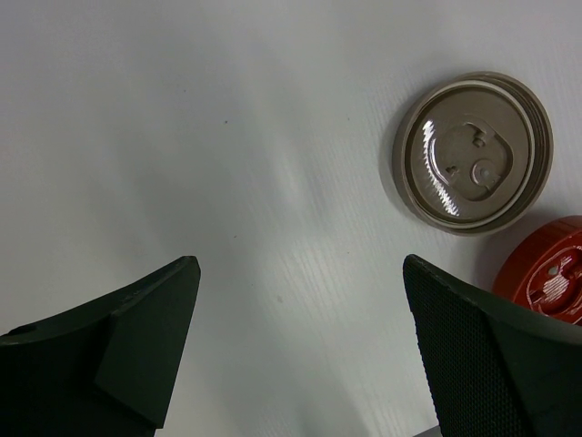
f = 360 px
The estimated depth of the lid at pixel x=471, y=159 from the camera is 26.3cm.
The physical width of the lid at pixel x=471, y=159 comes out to 11.8cm.
